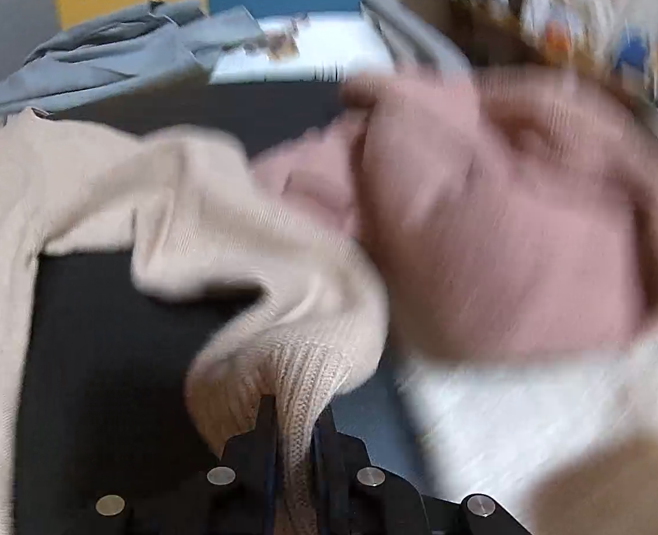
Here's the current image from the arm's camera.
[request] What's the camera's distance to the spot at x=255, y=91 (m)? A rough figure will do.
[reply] approximately 0.36 m
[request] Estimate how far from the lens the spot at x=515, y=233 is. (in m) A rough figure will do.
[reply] approximately 0.16 m
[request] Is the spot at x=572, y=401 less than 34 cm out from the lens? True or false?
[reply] true
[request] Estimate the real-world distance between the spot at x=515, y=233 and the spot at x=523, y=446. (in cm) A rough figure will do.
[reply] approximately 11 cm
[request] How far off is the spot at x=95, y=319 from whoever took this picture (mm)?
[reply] approximately 182 mm
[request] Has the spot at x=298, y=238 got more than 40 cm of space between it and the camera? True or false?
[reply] false
